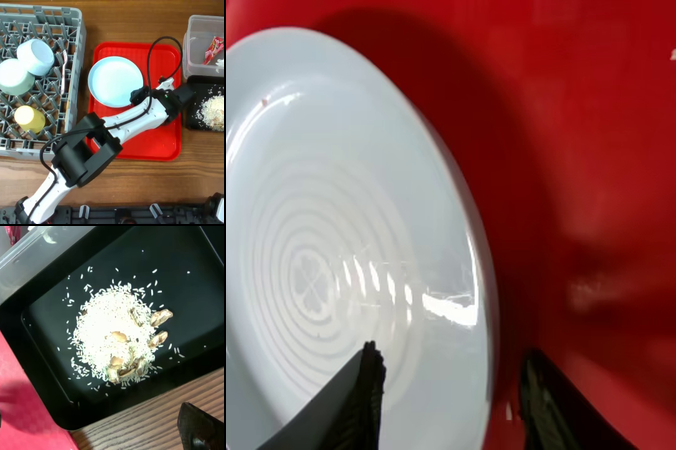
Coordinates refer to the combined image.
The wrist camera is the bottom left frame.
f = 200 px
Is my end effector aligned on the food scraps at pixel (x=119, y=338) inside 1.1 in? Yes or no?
No

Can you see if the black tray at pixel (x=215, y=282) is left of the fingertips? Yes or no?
No

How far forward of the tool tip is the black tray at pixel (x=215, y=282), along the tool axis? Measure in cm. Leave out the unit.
15.0

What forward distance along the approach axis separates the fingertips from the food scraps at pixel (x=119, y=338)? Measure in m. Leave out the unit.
0.154

